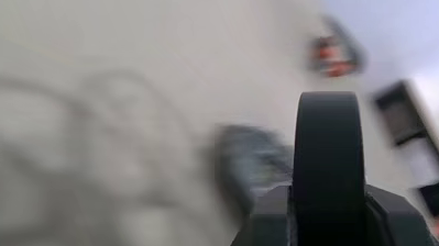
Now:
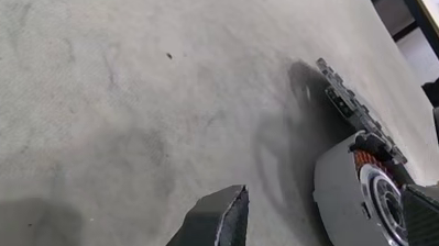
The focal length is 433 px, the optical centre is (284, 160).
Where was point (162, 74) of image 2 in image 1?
[159, 230]
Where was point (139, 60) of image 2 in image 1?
[137, 217]
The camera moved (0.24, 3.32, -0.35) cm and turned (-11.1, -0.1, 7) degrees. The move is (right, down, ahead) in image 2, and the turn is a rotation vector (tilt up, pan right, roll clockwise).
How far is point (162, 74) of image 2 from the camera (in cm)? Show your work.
In image 1: (159, 230)
Lens distortion: small
With the camera's turn undone = (159, 230) rotated by (11.1, 0.1, -7) degrees = (166, 160)
Shift in y = 160 - 74 = 86 px
Pixels from centre = 160 - 160 = 0 px
Depth = (focal length * move down - pixels from centre * move ahead) / shift = (433 * 3.32 - 0 * (-0.35)) / 86 = (1437.56 - 0) / 86 = 1437.56 / 86 = 16.7 cm
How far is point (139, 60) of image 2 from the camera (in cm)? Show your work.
In image 1: (137, 217)
Lens distortion: small
With the camera's turn undone = (137, 217) rotated by (11.1, 0.1, -7) degrees = (142, 150)
Shift in y = 150 - 60 = 90 px
Pixels from centre = 150 - 160 = -10 px
Depth = (focal length * move down - pixels from centre * move ahead) / shift = (433 * 3.32 - (-10) * (-0.35)) / 90 = (1437.56 - 3.5) / 90 = 1434.06 / 90 = 15.9 cm
